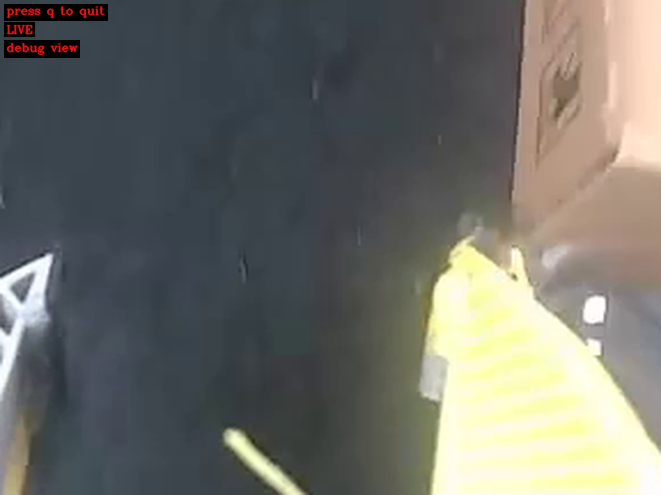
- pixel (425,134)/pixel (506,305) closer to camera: pixel (506,305)
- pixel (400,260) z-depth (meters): 0.225
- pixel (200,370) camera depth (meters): 0.208
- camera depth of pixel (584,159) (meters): 0.198
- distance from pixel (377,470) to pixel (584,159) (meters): 0.070
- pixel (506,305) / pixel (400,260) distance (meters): 0.102
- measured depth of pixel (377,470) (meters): 0.209
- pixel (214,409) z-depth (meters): 0.206
